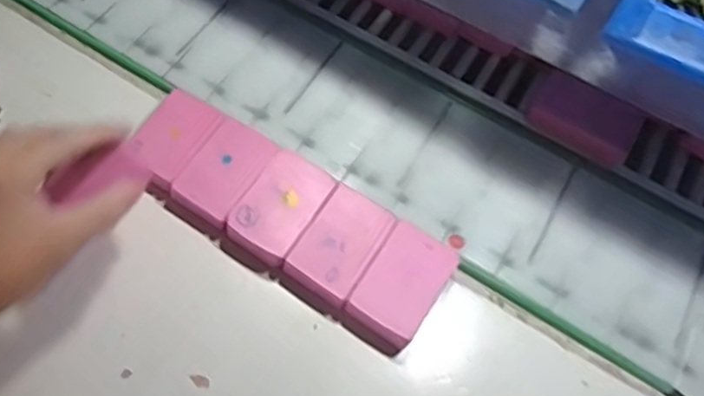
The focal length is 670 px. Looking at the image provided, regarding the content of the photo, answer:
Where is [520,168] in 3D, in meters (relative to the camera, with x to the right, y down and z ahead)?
(0.114, -0.022, 0.500)

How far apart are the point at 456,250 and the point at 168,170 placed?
0.637 feet

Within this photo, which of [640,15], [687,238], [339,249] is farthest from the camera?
[687,238]

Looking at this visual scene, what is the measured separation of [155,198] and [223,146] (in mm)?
58

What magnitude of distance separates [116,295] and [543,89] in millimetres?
351

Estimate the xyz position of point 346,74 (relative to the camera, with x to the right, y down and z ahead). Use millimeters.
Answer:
(-6, -94, 511)

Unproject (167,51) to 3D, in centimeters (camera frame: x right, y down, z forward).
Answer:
(-14.0, -11.1, 48.8)

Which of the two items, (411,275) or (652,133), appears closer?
(411,275)

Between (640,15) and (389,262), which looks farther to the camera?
(389,262)

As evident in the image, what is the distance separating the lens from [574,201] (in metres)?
0.495

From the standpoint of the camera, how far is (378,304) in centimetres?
42.4

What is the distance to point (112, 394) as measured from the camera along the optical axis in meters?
0.383

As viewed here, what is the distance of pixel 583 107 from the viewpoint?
1.763 ft

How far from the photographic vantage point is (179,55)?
49.0 centimetres

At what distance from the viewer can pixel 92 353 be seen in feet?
1.273

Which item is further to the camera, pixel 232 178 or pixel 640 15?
pixel 232 178

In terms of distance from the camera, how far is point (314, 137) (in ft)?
1.567

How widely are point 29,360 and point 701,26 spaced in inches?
16.33

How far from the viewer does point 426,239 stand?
0.447m

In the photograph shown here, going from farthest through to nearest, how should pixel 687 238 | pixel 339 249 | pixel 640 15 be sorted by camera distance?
pixel 687 238, pixel 339 249, pixel 640 15

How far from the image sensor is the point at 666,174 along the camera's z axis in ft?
1.741

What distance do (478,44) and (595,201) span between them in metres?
0.150

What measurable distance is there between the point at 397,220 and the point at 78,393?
0.224m
